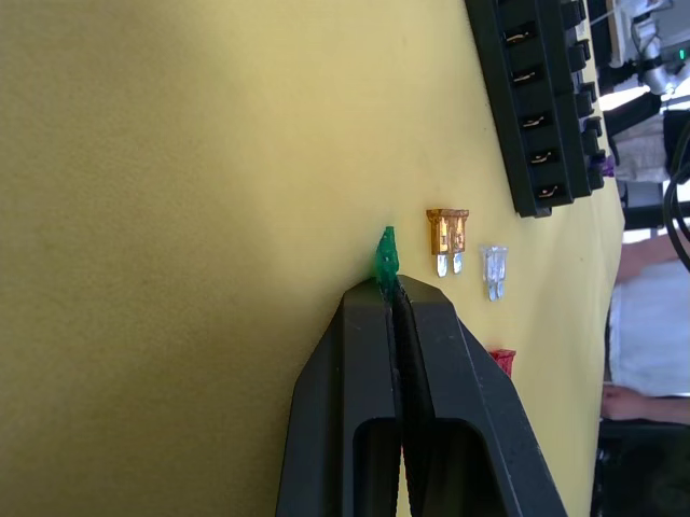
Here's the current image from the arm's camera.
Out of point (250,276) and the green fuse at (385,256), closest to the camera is point (250,276).
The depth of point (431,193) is 12.6 cm.
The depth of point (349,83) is 9.8 cm.
